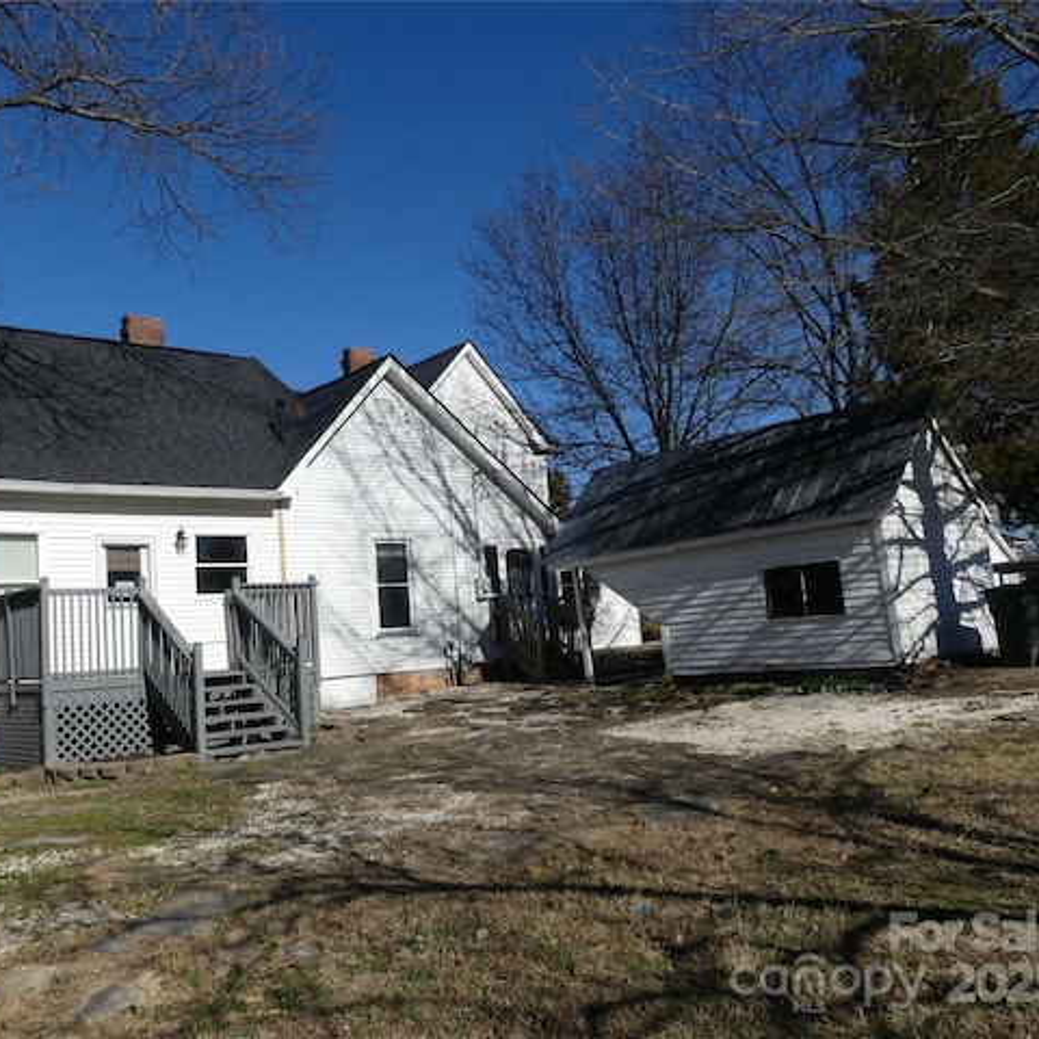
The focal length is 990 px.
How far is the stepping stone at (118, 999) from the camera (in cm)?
421.5
